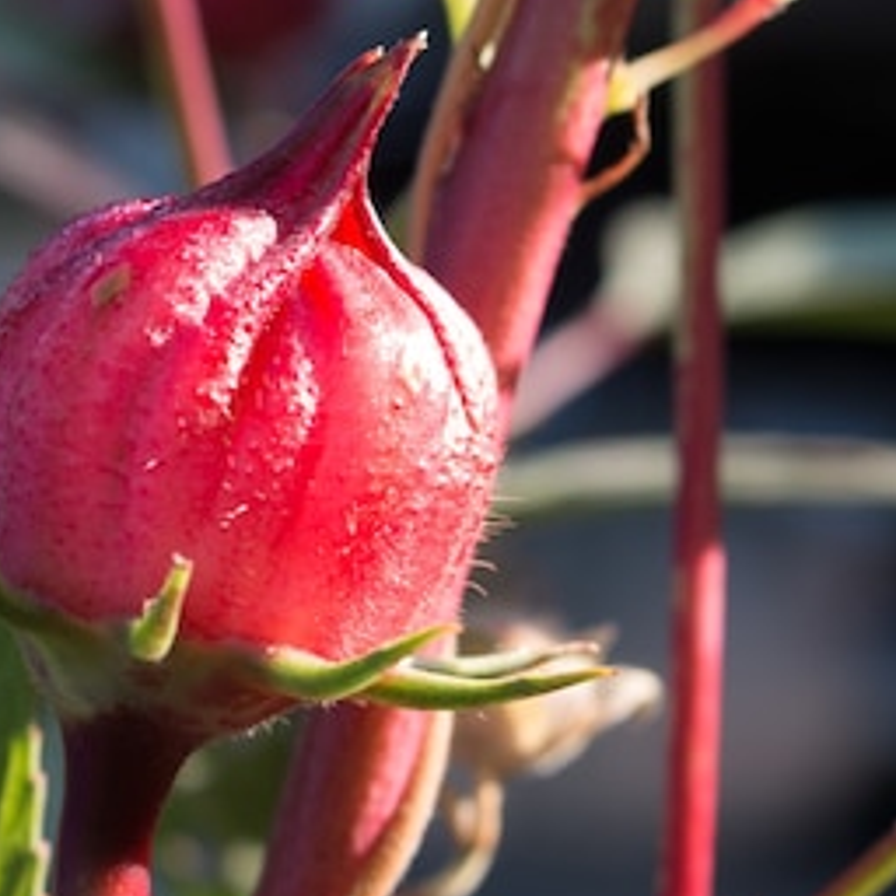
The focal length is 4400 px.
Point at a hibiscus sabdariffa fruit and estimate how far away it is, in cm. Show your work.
Location: (232, 435)
Endpoints: (99, 701), (407, 43)
Size in the image = √((407 − 99)² + (701 − 43)²) = 727 px
True size ≈ 4.1 cm
Distance from the camera = focal length × true size ÷ size in the image = 4400 × 4.1 ÷ 727 = 24.8 cm
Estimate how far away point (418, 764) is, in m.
0.27
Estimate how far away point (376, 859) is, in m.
0.27
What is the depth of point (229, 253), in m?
0.25
